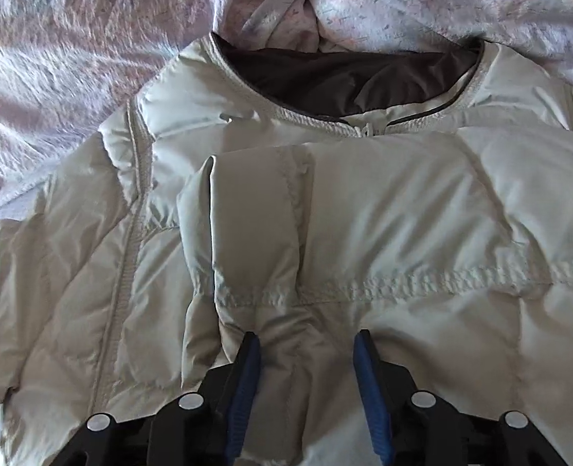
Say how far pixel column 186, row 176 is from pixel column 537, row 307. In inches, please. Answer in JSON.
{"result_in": 7.7}
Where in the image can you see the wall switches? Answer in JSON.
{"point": null}
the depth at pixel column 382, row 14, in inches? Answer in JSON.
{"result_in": 6.9}
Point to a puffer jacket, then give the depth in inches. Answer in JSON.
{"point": [359, 246], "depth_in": 4.8}
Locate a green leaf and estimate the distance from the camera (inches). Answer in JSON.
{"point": null, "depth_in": null}
